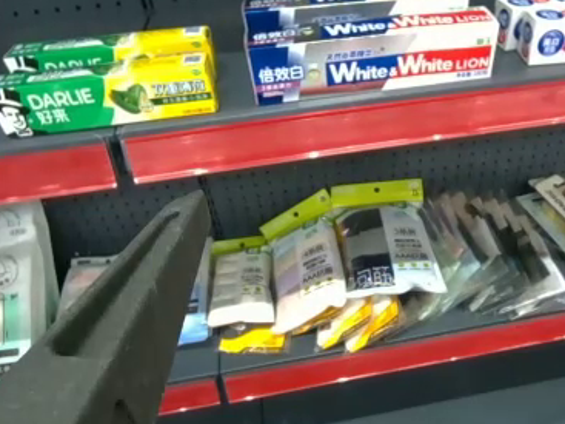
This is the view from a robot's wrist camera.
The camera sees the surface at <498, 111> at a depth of 0.472m.
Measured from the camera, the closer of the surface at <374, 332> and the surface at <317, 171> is the surface at <374, 332>.
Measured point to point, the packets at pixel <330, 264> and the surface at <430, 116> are 0.357m apart.
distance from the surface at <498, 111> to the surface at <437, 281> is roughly 0.309m
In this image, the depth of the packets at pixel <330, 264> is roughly 0.777m.
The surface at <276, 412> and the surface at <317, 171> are 0.553m apart.
